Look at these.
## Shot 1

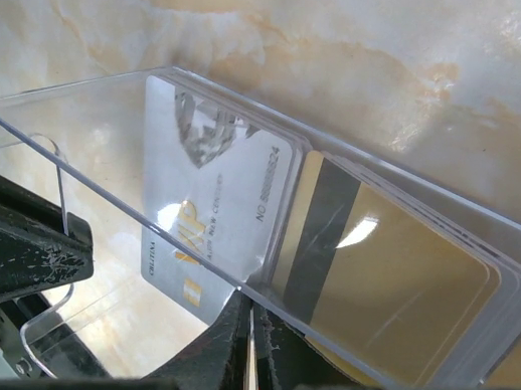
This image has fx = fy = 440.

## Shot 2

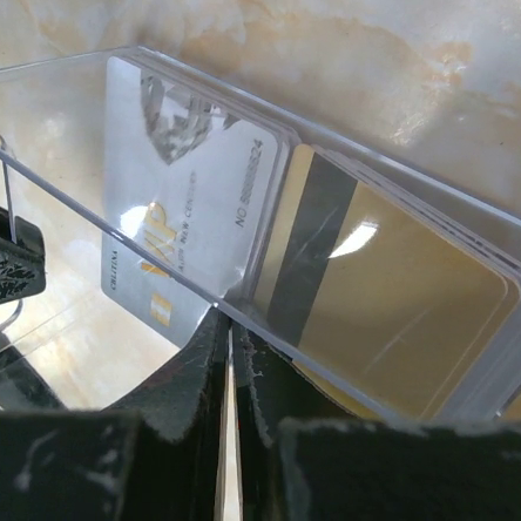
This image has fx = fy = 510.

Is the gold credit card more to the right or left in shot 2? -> right
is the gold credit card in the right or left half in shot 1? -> right
